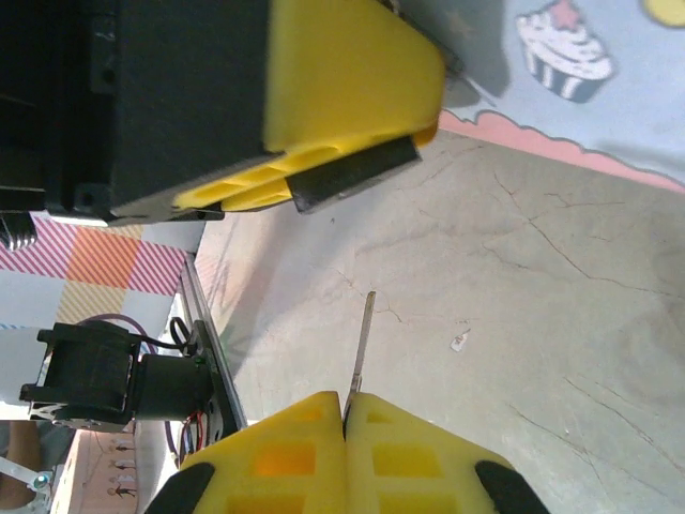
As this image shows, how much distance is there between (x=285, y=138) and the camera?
0.073m

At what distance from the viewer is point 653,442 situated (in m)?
0.105

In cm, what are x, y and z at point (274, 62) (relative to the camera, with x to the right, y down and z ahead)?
(-1.1, -3.3, 7.1)

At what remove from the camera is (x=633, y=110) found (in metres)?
0.072

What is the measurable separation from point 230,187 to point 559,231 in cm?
10.8

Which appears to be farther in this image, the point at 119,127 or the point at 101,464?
the point at 101,464

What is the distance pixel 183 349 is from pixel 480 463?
476 millimetres

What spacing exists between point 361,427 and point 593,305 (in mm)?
89

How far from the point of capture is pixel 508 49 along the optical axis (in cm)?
7.9

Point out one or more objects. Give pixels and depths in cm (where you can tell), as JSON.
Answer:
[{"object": "key", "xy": [364, 332]}, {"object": "cupcake", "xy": [565, 54], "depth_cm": 7.2}]

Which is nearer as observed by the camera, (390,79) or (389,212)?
(390,79)

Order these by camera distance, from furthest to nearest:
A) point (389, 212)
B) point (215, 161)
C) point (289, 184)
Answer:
point (389, 212)
point (289, 184)
point (215, 161)

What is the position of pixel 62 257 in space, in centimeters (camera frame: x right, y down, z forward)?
(-41.2, -0.2, 62.5)

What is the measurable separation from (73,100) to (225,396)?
335mm

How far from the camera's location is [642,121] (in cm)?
7.2

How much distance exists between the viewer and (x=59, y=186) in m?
0.090

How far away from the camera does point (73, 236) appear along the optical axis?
24.44 inches

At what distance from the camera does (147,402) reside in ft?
1.254
